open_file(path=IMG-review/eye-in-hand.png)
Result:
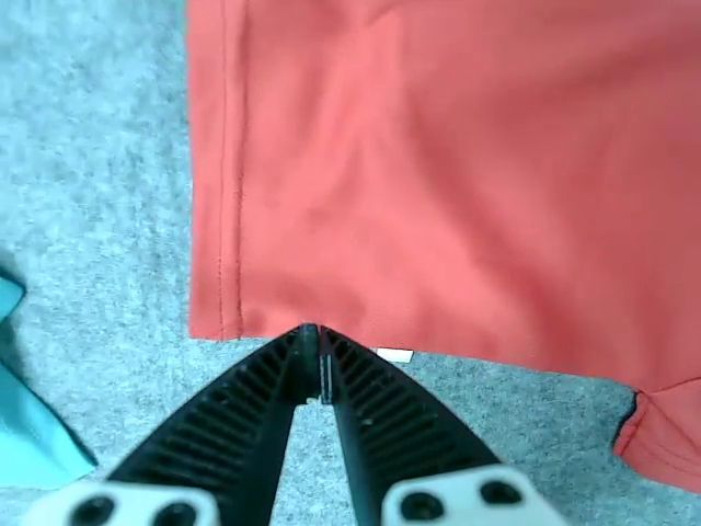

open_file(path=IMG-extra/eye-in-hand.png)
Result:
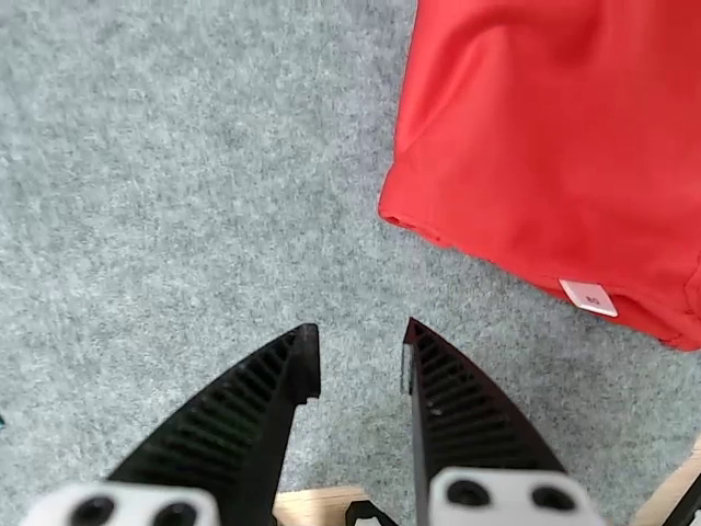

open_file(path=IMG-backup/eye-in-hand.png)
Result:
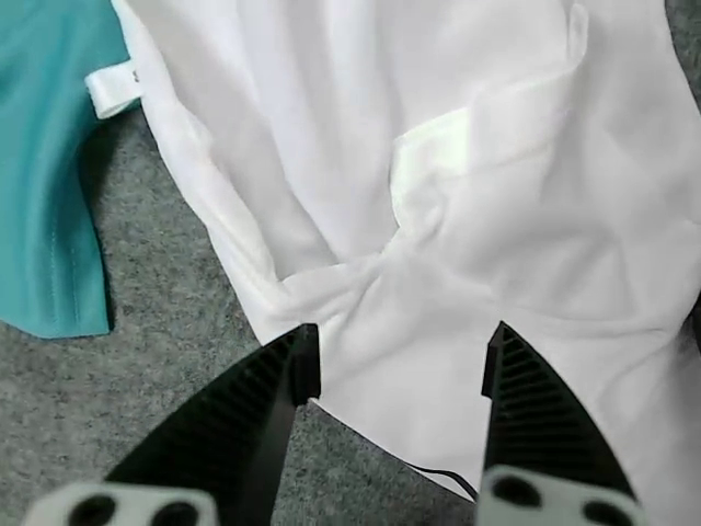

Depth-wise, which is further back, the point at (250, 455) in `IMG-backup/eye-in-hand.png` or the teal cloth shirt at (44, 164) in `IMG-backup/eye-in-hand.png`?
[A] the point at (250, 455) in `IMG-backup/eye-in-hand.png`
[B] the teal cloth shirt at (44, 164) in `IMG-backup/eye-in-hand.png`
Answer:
[B] the teal cloth shirt at (44, 164) in `IMG-backup/eye-in-hand.png`
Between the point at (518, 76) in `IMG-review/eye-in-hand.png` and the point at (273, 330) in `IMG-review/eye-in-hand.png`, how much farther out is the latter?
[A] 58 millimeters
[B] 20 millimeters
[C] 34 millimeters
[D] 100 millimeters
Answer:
[C] 34 millimeters
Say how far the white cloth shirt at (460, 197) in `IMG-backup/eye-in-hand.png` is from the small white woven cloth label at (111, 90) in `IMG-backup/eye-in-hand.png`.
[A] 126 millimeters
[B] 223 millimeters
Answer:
[A] 126 millimeters
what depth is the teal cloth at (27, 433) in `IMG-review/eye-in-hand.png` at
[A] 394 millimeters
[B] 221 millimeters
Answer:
[B] 221 millimeters
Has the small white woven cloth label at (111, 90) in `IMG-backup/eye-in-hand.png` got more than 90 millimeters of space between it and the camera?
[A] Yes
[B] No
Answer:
[A] Yes
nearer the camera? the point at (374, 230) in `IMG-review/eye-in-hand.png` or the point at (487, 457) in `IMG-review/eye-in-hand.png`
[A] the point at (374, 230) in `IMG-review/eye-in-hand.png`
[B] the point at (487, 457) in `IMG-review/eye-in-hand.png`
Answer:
[B] the point at (487, 457) in `IMG-review/eye-in-hand.png`
